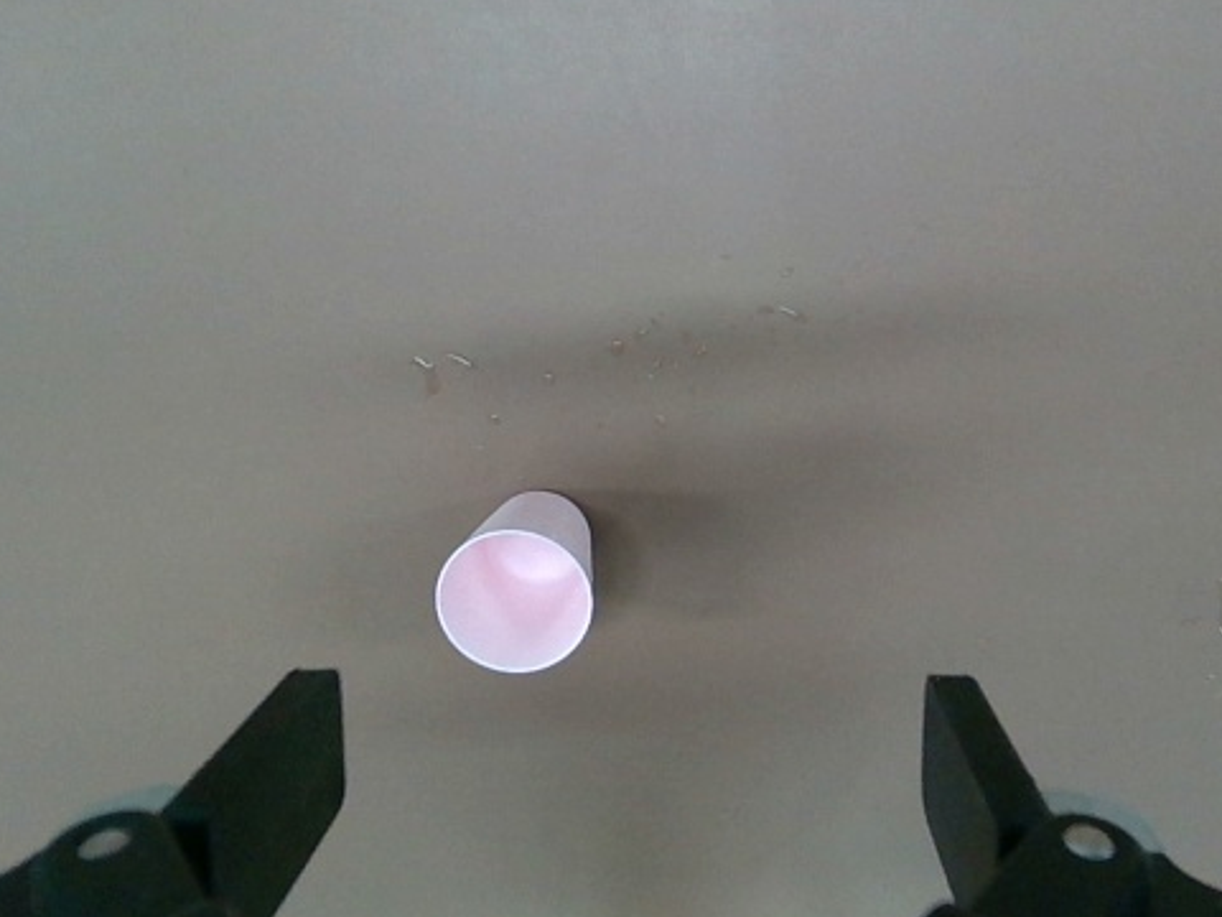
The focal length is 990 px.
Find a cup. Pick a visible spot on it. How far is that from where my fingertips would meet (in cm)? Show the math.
Where the fingertips would meet: at (638, 697), depth: about 16.4 cm
Cup: at (515, 599), depth: about 53.1 cm
Ahead = object depth - fingertip depth = 53.1 - 16.4 = 36.7 cm
Right of the fingertips: about -8.9 cm
Down from the fingertips: about 8.6 cm
Straight-line distance = sqrt(ahead^2 + right^2 + down^2) = sqrt(36.7^2 + (-8.9)^2 + 8.6^2) = 38.7 cm
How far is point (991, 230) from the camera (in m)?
0.529
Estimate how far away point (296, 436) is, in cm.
54.9
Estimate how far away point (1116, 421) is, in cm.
55.0
